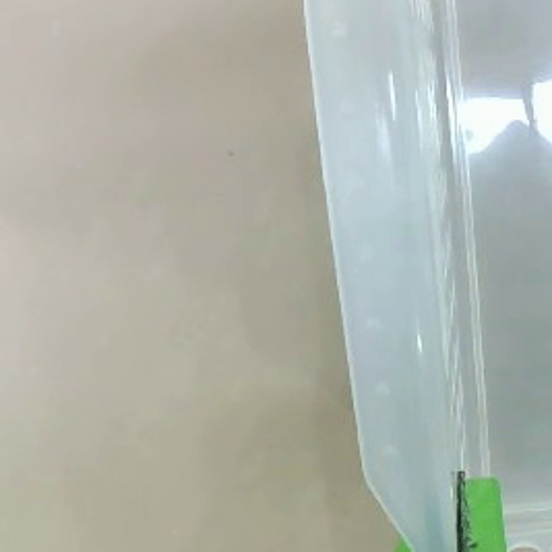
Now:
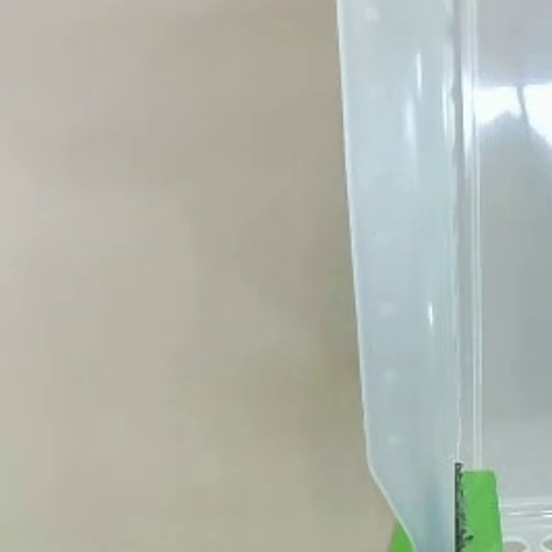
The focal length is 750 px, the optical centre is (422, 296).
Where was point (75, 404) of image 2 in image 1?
out of view
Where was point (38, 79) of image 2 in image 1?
out of view
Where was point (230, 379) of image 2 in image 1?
out of view
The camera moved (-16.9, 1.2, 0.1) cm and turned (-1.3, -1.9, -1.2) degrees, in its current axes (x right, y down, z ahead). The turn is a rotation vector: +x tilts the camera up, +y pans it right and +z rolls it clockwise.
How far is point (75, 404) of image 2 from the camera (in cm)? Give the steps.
Match in image 1: out of view, so can't triangulate
Depth ≈ 22.4 cm
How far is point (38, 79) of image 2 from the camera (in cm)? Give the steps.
Match in image 1: out of view, so can't triangulate
Depth ≈ 19.1 cm
